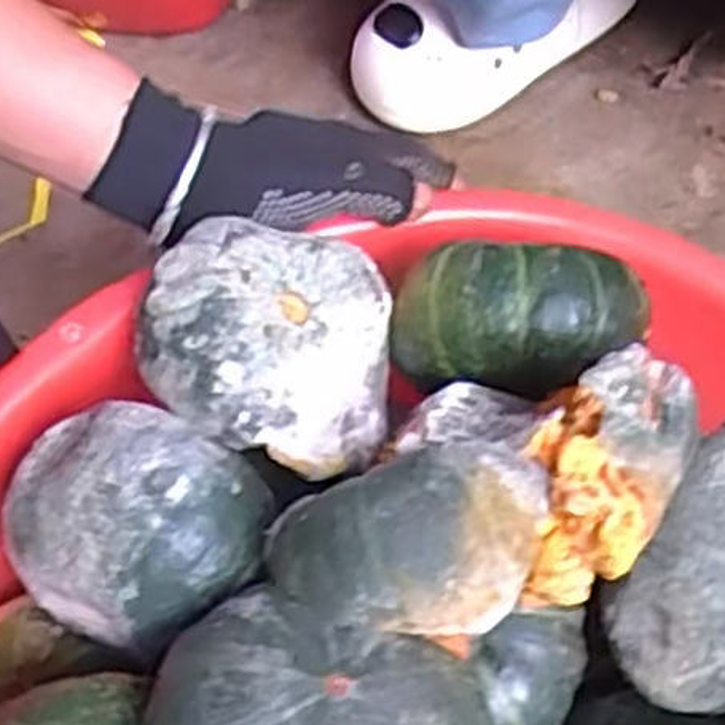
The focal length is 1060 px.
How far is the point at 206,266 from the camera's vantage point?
1.275 feet

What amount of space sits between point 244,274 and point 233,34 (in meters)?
0.607

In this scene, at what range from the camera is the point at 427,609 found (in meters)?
0.307

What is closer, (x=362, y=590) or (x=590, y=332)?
(x=362, y=590)

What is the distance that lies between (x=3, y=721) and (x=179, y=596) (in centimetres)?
6.3

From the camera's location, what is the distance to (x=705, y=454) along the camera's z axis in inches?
14.34

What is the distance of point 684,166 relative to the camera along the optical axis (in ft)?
2.387

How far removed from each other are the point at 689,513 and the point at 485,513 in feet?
0.280

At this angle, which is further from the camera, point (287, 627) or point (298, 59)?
point (298, 59)

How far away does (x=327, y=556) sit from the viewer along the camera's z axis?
31.2 cm

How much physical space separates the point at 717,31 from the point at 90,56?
56.7 centimetres

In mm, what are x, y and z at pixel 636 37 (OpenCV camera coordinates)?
(206, -245, 794)

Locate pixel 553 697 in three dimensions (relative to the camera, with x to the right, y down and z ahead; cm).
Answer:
(6.7, 11.7, 36.2)

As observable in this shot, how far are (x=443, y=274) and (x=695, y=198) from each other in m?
0.362

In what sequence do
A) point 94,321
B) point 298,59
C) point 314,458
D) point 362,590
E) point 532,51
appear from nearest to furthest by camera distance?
point 362,590 < point 314,458 < point 94,321 < point 532,51 < point 298,59

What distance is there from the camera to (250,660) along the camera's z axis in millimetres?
304

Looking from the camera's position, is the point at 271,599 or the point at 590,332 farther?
the point at 590,332

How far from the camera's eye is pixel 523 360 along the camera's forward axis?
405 mm

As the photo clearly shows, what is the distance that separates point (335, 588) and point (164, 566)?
0.061 metres

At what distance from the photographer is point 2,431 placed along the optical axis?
42.1 cm

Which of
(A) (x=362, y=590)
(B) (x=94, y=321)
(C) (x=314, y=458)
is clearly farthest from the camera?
(B) (x=94, y=321)

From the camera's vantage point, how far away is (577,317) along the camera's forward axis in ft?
1.320

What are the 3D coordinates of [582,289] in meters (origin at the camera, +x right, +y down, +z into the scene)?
(0.084, -0.028, 0.402)
